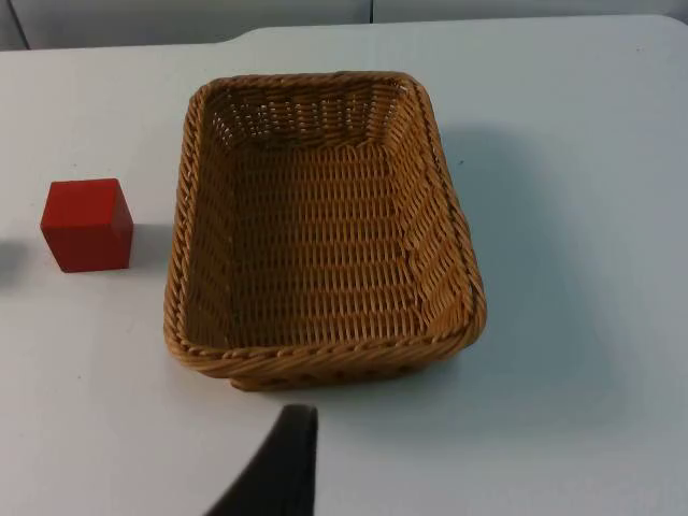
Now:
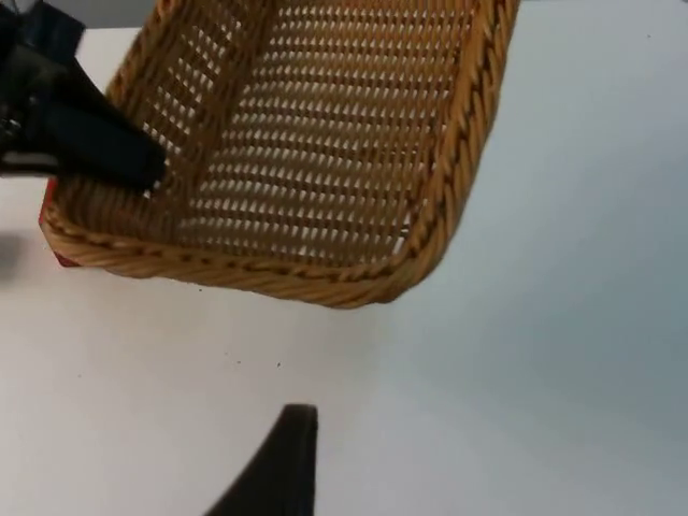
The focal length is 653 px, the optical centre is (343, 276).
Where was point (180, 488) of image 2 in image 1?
[178, 486]
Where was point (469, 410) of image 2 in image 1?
[466, 407]
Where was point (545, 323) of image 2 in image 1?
[541, 323]
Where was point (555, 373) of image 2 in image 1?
[551, 371]
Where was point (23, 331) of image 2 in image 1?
[23, 334]
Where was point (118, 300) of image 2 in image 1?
[118, 304]
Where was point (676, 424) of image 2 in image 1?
[673, 419]
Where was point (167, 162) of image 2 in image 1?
moved
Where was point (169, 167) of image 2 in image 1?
moved
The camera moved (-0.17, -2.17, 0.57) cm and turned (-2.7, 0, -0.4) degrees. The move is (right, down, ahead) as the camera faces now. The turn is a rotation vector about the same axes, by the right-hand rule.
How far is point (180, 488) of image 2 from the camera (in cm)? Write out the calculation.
In image 1: (178, 486)
Lens distortion: small
With the camera's turn undone = (178, 486) rotated by (2.7, 0, 0.4) degrees = (179, 451)
Disparity in y = 451 − 488 = -37 px
Pixels from centre = 451 − 276 = 175 px
Depth = (focal length × move down − pixels from centre × move ahead) / disparity = (653 × (-2.17) − 175 × 0.57) / (-37) = (-1417.01 − 99.75) / (-37) = -1516.76 / (-37) = 41.0 cm
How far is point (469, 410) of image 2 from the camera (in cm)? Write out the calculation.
In image 1: (466, 407)
Lens distortion: small
With the camera's turn undone = (466, 407) rotated by (2.7, 0, 0.4) degrees = (464, 376)
Disparity in y = 376 − 410 = -34 px
Pixels from centre = 376 − 276 = 100 px
Depth = (focal length × move down − pixels from centre × move ahead) / disparity = (653 × (-2.17) − 100 × 0.57) / (-34) = (-1417.01 − 57) / (-34) = -1474.01 / (-34) = 43.4 cm
